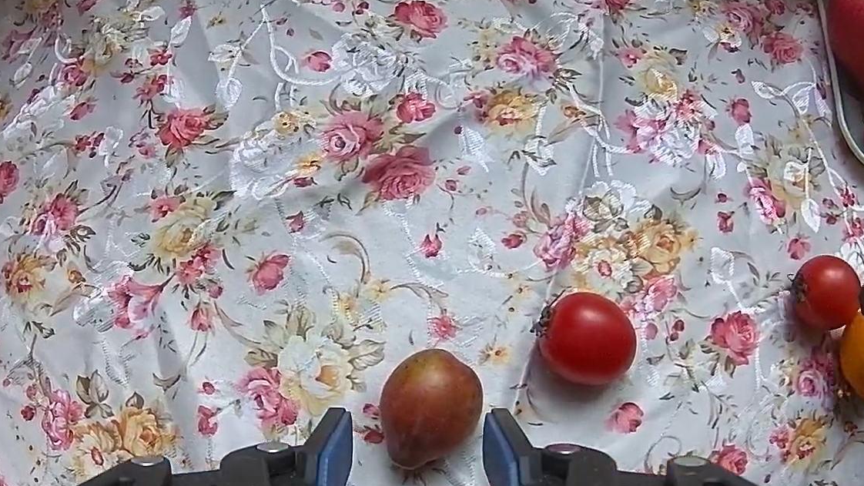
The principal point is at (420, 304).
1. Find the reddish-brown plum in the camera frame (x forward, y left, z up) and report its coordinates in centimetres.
(19.1, -0.4, -4.0)
